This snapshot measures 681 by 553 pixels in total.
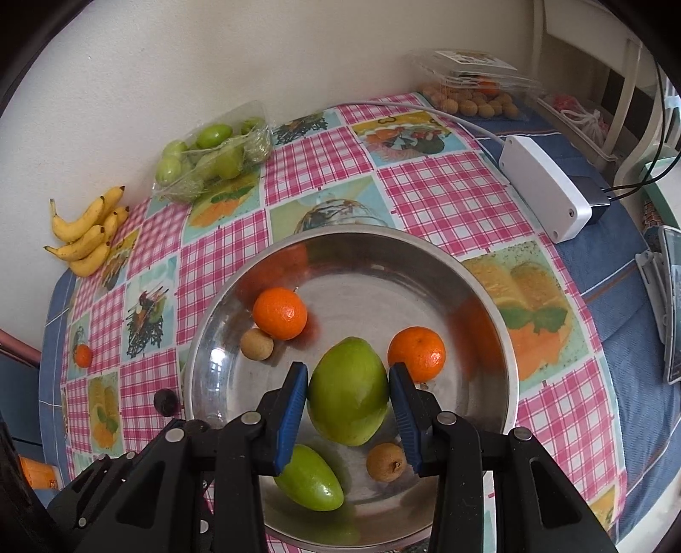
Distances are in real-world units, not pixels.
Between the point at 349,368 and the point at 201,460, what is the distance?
0.075 metres

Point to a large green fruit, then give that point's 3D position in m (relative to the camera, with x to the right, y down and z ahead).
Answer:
(348, 391), at (0.001, 0.041, 0.111)

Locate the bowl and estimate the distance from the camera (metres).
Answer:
[509,366], 0.131 metres

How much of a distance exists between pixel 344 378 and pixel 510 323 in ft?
0.460

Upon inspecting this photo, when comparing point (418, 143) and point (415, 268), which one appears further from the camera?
point (418, 143)

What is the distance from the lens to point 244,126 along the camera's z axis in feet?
0.998

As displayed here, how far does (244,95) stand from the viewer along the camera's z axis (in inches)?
11.36

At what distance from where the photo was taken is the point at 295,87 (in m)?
0.299

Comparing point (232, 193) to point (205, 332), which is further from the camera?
point (232, 193)

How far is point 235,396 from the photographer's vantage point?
0.191m

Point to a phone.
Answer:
(673, 306)

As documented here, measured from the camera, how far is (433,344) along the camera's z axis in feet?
0.490

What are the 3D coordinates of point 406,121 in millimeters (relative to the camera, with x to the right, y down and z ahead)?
(83, -241, 288)

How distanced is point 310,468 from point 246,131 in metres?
0.408

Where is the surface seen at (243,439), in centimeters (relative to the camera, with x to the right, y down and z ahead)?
(-3.1, 4.2, 6.7)

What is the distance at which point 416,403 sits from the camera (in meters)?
0.087

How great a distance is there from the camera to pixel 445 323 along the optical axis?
17.7 centimetres

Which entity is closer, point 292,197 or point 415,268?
point 415,268

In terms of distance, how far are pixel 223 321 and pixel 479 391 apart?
0.198 metres

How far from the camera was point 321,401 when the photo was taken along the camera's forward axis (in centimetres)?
11.4
